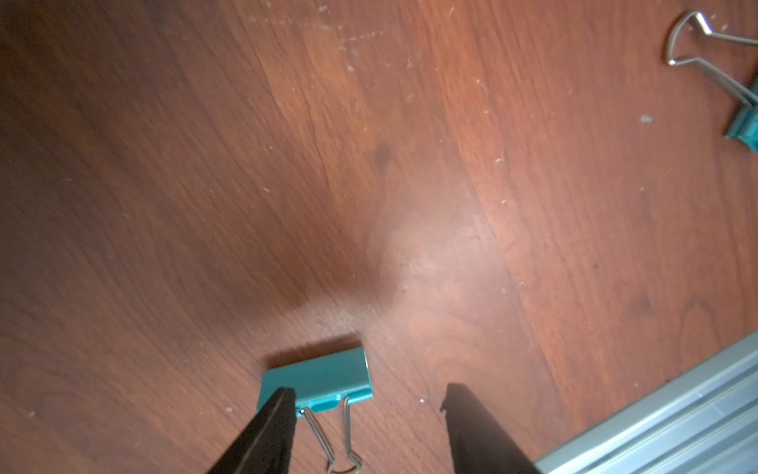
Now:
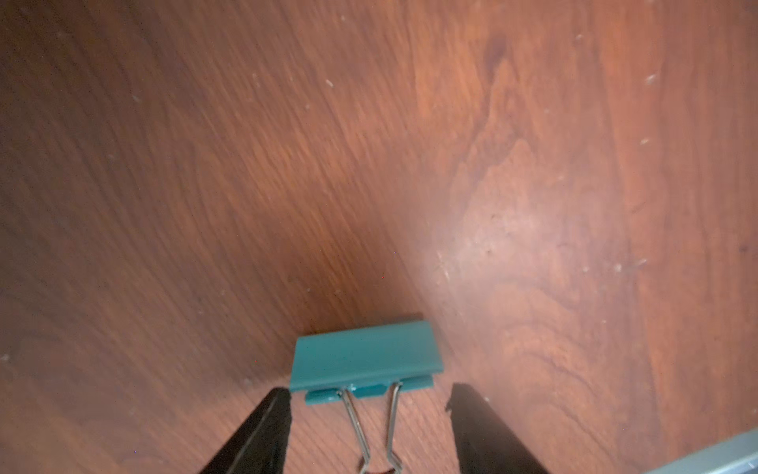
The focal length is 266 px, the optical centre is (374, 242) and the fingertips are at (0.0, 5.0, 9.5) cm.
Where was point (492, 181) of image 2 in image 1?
[397, 241]
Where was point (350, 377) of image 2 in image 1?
[309, 396]
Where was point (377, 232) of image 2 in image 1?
[316, 287]
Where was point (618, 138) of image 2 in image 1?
[483, 201]
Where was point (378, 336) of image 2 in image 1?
[326, 363]
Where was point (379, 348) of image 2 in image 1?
[325, 374]
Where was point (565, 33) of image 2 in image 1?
[431, 139]
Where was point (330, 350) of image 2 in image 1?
[289, 379]
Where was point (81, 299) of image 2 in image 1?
[91, 362]
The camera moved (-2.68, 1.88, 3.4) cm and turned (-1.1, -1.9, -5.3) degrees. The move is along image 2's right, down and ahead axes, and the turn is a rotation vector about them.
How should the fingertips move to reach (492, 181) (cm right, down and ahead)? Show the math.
Match in image 1: (397, 241)
Lens distortion: small
Corrected for the turn = (397, 241) rotated by (1.1, 1.9, 5.3) degrees = (406, 238)
Shift in x = 406 - 492 = -86 px
Pixels from centre = 406 - 374 = 32 px
Depth = (focal length · move right - pixels from centre · move ahead) / shift = (266 · (-2.68) - 32 · 3.4) / (-86) = (-712.88 - 108.8) / (-86) = -821.68 / (-86) = 9.6 cm
Right of the camera = (x - centre x) · depth / focal length = (492 - 374) · 9.6 / 266 = 4.3 cm
Down from the camera = (y - centre y) · depth / focal length = (181 - 242) · 9.6 / 266 = -2.2 cm
Offset = (right, down, depth) - fingertips = (4.3, -2.2, 9.6) - (0.0, 5.0, 9.5) = (4.3, -7.2, 0.1) cm
Is that point where the fingertips would close? no
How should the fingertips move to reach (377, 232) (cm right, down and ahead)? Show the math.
Match in image 1: (316, 287)
Lens distortion: small
Corrected for the turn = (316, 287) rotated by (1.1, 1.9, 5.3) degrees = (322, 276)
Shift in x = 322 - 377 = -55 px
Pixels from centre = 322 - 374 = -52 px
Depth = (focal length · move right - pixels from centre · move ahead) / shift = (266 · (-2.68) - (-52) · 3.4) / (-55) = (-712.88 - (-176.8)) / (-55) = -536.08 / (-55) = 9.7 cm
Right of the camera = (x - centre x) · depth / focal length = (377 - 374) · 9.7 / 266 = 0.1 cm
Down from the camera = (y - centre y) · depth / focal length = (232 - 242) · 9.7 / 266 = -0.4 cm
Offset = (right, down, depth) - fingertips = (0.1, -0.4, 9.7) - (0.0, 5.0, 9.5) = (0.1, -5.4, 0.2) cm
Is that point where the fingertips would close? no
